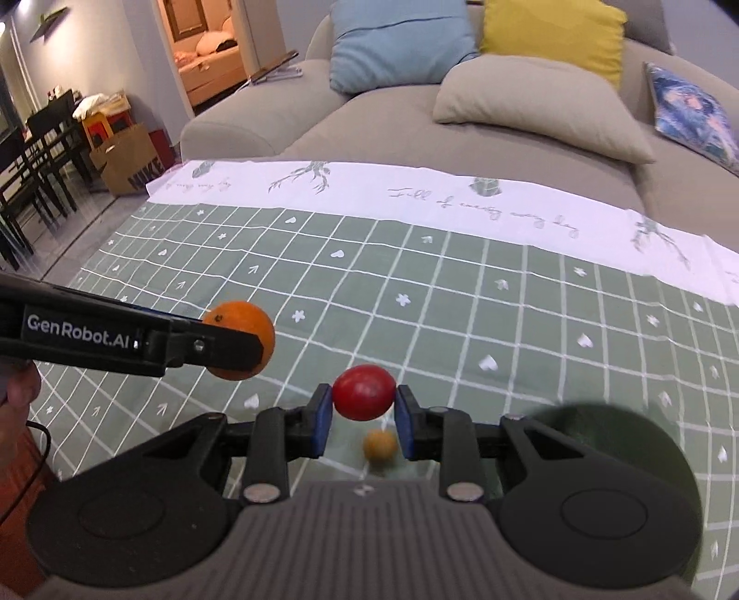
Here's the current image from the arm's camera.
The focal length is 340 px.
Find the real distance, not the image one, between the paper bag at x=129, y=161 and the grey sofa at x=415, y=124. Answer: The Euclidean distance from the paper bag at x=129, y=161 to the grey sofa at x=415, y=124 measures 1.688 meters.
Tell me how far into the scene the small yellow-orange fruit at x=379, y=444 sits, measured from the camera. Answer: The depth of the small yellow-orange fruit at x=379, y=444 is 0.243 meters.
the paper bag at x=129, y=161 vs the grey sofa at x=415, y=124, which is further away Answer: Seen from the camera, of the paper bag at x=129, y=161 and the grey sofa at x=415, y=124 the further one is the paper bag.
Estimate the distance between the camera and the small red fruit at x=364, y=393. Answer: In camera coordinates, the small red fruit at x=364, y=393 has a depth of 0.141 meters.
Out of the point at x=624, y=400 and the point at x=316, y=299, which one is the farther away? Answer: Depth comparison of the point at x=624, y=400 and the point at x=316, y=299: the farther is the point at x=316, y=299.
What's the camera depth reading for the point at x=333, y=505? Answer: The point at x=333, y=505 sits 0.051 meters from the camera.
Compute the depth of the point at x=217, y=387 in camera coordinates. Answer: The z-distance from the camera to the point at x=217, y=387 is 0.310 meters.
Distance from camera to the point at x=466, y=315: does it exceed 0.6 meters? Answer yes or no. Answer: no
